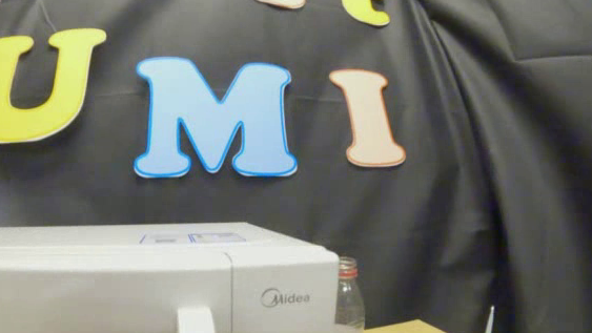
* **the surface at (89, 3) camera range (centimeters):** 68
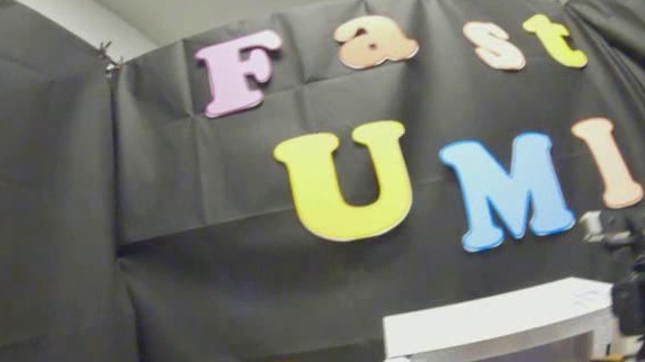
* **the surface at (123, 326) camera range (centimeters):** 75
